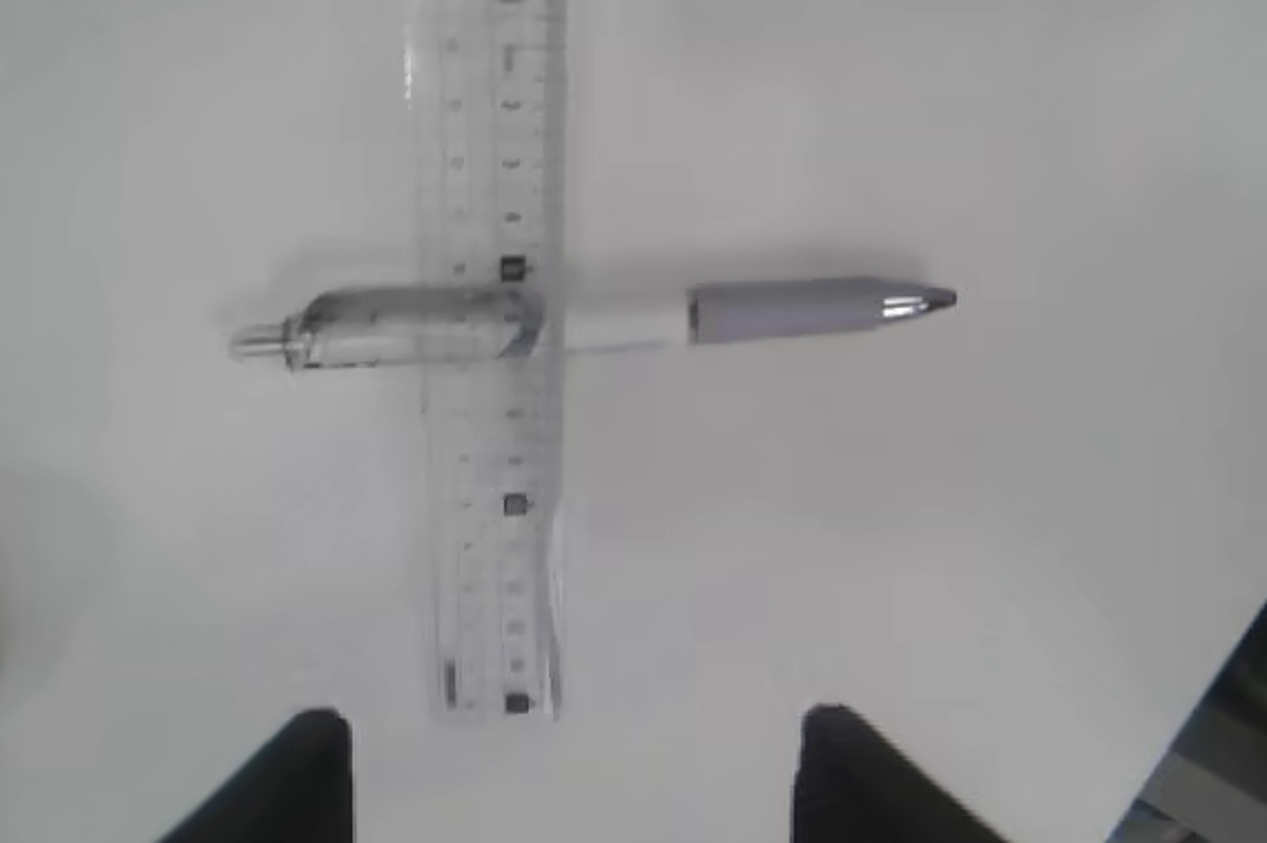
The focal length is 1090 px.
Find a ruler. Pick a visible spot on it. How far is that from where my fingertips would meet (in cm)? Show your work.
Where the fingertips would meet: at (576, 789), depth ≈ 12.0 cm
Ruler: at (487, 56), depth ≈ 21.5 cm
Forward = object depth − fingertip depth = 21.5 − 12.0 = 9.5 cm
Right of the fingertips ≈ -1.6 cm
Down from the fingertips ≈ -11.8 cm
Total distance = √(forward² + right² + down²) = √(9.5² + (-1.6)² + (-11.8)²) = 15.2 cm
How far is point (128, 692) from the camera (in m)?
0.250
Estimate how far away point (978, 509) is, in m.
0.244
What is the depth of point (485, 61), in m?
0.215
